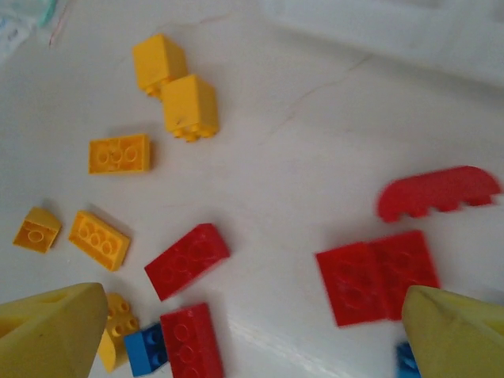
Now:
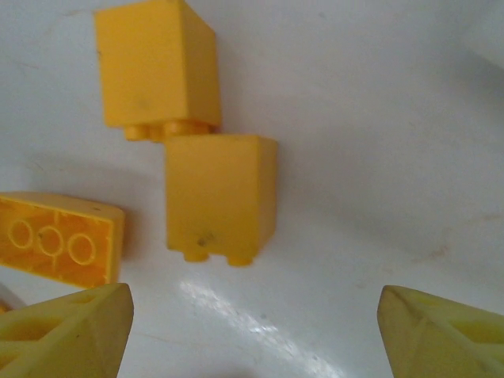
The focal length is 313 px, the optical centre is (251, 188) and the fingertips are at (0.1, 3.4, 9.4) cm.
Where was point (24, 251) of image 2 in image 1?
[104, 164]
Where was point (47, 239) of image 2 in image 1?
[115, 155]
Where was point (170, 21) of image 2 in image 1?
[159, 43]
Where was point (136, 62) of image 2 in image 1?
[148, 61]
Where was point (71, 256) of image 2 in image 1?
[126, 159]
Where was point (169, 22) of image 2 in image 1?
[159, 43]
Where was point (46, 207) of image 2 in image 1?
[114, 138]
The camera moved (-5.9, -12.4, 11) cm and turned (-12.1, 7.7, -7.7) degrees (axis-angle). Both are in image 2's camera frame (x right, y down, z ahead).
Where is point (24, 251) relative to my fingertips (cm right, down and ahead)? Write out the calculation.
Same point in image 1: (104, 164)
Lens distortion: small
Without the rotation = (104, 164) rotated by (12.1, -7.7, 7.7) degrees = (50, 65)
Parallax in y = 65 - 251 = -186 px
Pixels from centre = 65 - 188 = -123 px
Depth = (focal length * move down - pixels from centre * move ahead) / parallax = (313 * (-12.4) - (-123) * 11) / (-186) = (-3881.2 - (-1353)) / (-186) = -2528.2 / (-186) = 13.6 cm
Right of the camera ≈ -10.0 cm
Down from the camera ≈ 2.8 cm
From the fingertips = (right, down, depth) - fingertips = (-10.0, 2.8, 13.6) - (0.1, 3.4, 9.4) = (-10.1, -0.6, 4.2) cm
Is that point where the fingertips would close? no
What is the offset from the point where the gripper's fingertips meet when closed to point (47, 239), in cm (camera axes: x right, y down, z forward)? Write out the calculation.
Same point in image 1: (115, 155)
Lens distortion: small
Without the rotation = (115, 155) rotated by (12.1, -7.7, 7.7) degrees = (63, 57)
Parallax in y = 57 - 239 = -182 px
Pixels from centre = 57 - 188 = -131 px
Depth = (focal length * move down - pixels from centre * move ahead) / parallax = (313 * (-12.4) - (-131) * 11) / (-182) = (-3881.2 - (-1441)) / (-182) = -2440.2 / (-182) = 13.4 cm
Right of the camera = (x - centre x) * depth / focal length = (47 - 251) * 13.4 / 313 = -8.7 cm
Down from the camera = (y - centre y) * depth / focal length = (239 - 188) * 13.4 / 313 = 2.2 cm
From the fingertips = (right, down, depth) - fingertips = (-8.7, 2.2, 13.4) - (0.1, 3.4, 9.4) = (-8.8, -1.2, 4.0) cm
Is that point where the fingertips would close? no
